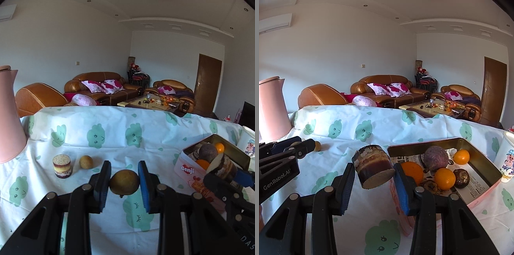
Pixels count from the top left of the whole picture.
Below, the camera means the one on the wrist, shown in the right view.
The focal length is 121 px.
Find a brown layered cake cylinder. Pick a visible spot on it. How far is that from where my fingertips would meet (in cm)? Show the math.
Where the fingertips would meet: at (373, 168), depth ~ 12.9 cm
Brown layered cake cylinder: at (373, 166), depth ~ 9.8 cm
Ahead = object depth - fingertip depth = 9.8 - 12.9 = -3.1 cm
Right of the fingertips ~ -0.1 cm
Down from the fingertips ~ -1.1 cm
Total distance = sqrt(ahead**2 + right**2 + down**2) = sqrt((-3.1)**2 + (-0.1)**2 + (-1.1)**2) = 3.3 cm
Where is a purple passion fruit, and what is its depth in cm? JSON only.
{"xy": [435, 157], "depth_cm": 18.6}
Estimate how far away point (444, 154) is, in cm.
18.4
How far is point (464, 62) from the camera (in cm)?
251.8
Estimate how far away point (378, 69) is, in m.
2.888
